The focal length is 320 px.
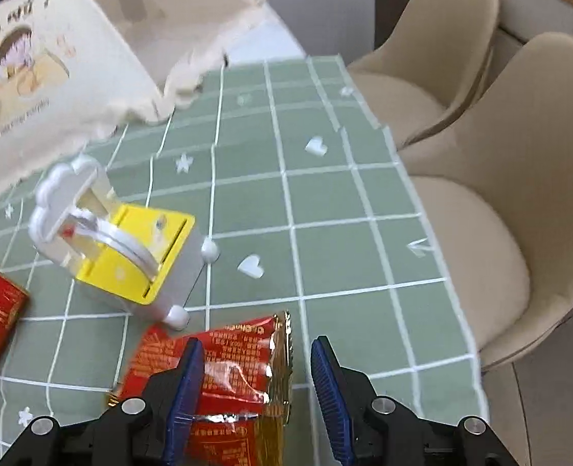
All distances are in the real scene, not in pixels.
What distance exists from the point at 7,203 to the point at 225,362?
31.4cm

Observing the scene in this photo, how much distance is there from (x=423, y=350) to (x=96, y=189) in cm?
19.1

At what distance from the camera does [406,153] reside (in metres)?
0.703

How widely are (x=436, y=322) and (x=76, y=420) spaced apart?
202mm

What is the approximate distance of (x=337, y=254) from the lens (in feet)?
0.576

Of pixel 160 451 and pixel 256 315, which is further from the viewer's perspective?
pixel 256 315

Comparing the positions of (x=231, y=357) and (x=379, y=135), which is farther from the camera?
(x=379, y=135)

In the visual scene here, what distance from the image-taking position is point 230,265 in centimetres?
17.5

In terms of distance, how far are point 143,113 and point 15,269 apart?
0.191 metres

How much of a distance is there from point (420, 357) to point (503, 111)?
62.0 cm

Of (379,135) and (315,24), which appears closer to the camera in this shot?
(379,135)

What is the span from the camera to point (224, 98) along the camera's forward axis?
29.2 centimetres

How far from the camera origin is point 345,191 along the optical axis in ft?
0.668

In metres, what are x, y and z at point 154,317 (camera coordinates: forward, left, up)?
(0.145, 0.067, -0.042)

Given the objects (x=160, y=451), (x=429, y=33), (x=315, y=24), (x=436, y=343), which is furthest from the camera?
(x=315, y=24)

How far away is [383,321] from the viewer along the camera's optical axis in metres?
0.150

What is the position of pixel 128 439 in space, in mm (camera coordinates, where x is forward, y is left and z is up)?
(55, 36, -48)

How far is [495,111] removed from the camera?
1.716 feet

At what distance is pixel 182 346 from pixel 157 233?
2.49 inches

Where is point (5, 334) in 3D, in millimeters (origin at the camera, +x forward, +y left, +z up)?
(138, 184, -62)

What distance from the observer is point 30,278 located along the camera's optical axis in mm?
179

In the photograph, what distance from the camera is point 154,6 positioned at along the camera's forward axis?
0.413 m

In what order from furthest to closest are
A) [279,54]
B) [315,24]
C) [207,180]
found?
[315,24] → [279,54] → [207,180]
